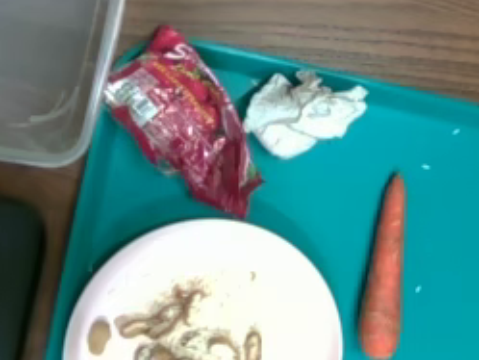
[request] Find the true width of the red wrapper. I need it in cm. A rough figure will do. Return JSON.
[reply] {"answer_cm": 7}
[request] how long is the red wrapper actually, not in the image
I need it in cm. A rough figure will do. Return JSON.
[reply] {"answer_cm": 12}
